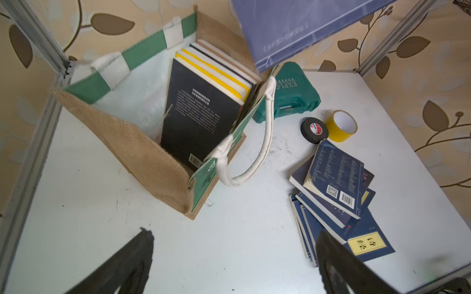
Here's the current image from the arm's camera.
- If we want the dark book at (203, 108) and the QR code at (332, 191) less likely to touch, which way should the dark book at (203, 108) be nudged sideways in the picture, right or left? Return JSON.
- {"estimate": "left"}
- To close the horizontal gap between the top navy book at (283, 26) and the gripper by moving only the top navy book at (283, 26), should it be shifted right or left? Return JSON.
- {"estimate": "left"}
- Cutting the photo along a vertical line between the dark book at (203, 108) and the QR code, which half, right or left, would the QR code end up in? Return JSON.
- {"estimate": "right"}
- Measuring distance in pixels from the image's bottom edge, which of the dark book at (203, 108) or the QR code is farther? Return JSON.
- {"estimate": "the dark book"}
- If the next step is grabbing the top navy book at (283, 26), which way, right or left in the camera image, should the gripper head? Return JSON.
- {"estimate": "right"}
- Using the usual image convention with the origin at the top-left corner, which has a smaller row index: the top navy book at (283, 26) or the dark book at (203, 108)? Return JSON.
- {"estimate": "the top navy book"}
